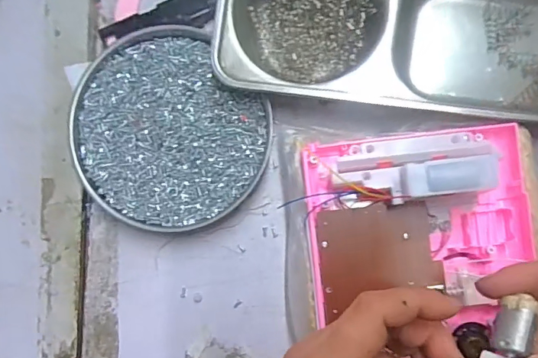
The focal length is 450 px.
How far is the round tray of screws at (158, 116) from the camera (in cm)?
31.3
